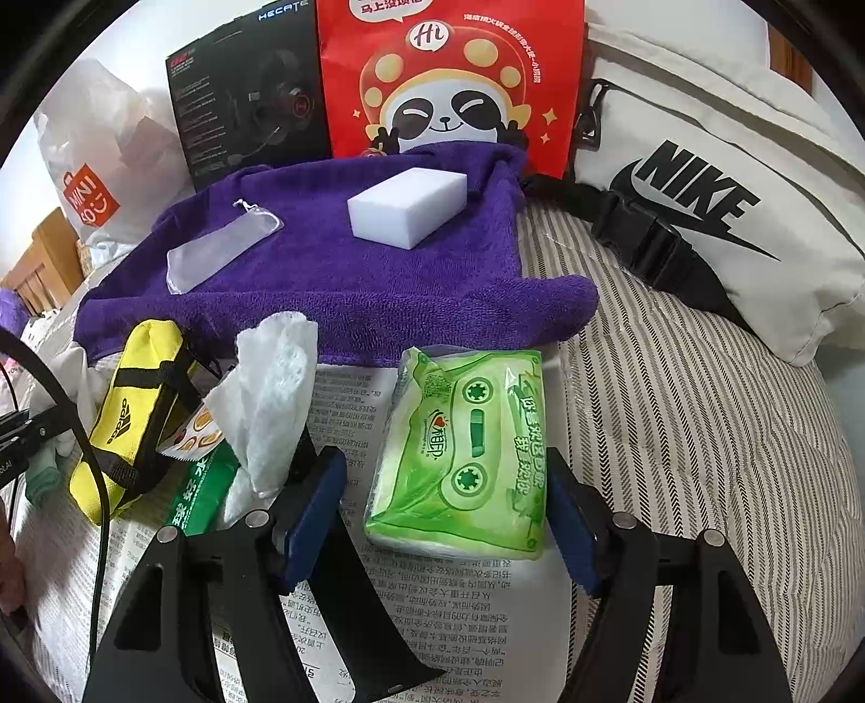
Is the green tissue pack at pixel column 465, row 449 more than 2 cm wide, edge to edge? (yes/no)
yes
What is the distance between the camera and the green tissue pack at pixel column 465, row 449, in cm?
Roughly 9.3 cm.
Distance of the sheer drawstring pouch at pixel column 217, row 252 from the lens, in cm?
Estimated at 22.1 cm.
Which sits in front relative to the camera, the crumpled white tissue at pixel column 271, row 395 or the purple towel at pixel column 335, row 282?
The crumpled white tissue, by the look of it.
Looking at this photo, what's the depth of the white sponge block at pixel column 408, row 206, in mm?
Its depth is about 185 mm.
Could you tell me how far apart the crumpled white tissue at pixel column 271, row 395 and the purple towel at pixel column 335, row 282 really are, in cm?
I'd say 12.3 cm.
